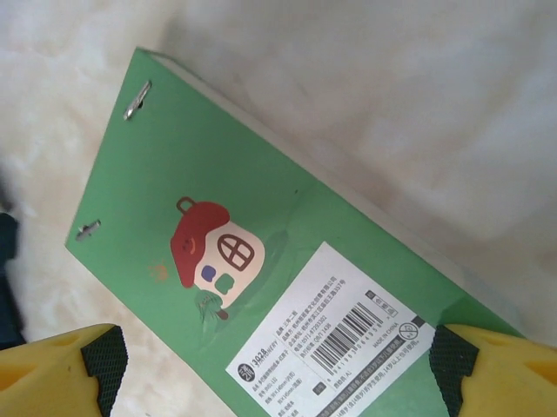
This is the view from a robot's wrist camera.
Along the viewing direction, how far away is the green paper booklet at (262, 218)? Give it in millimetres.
107
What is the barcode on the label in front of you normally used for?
It is normally scanned to identify the product, such as at a checkout.
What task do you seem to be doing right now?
I seem to be reaching down to pick up a stapled paper pad from a pale surface.
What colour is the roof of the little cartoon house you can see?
The roof of the cartoon house is red.
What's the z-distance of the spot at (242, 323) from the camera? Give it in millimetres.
116
